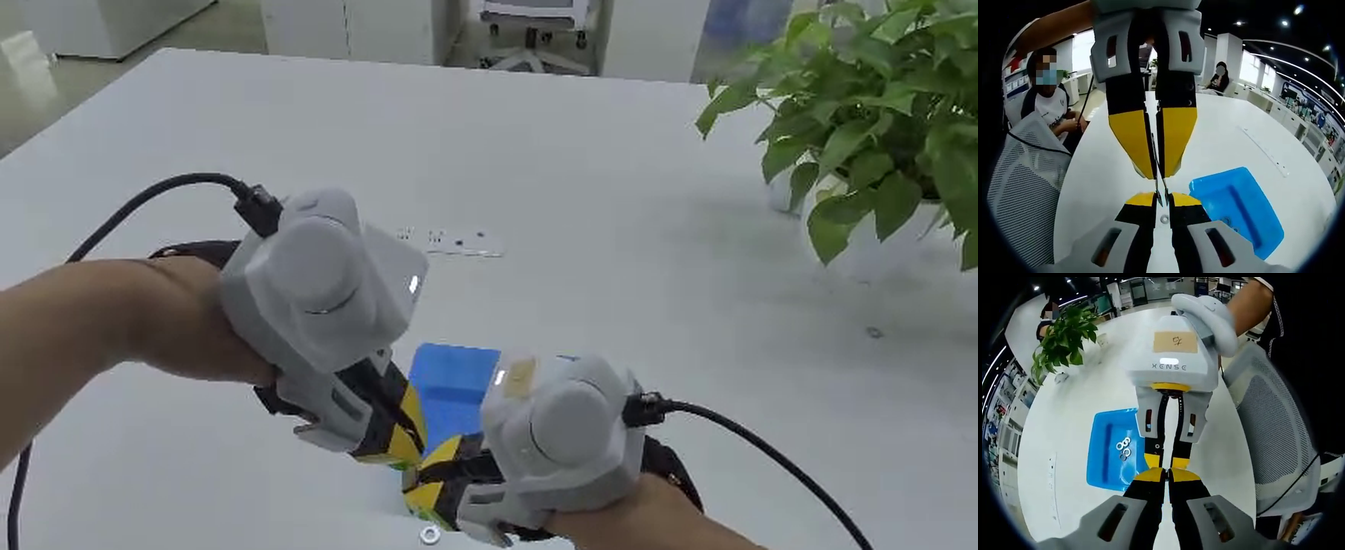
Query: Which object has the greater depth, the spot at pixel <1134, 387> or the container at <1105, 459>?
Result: the spot at pixel <1134, 387>
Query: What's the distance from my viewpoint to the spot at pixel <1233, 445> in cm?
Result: 23.8 cm
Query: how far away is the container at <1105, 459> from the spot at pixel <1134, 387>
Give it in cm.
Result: 22.3 cm
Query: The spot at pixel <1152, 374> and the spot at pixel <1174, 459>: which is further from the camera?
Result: the spot at pixel <1174, 459>
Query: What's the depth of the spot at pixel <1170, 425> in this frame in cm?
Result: 28.1 cm
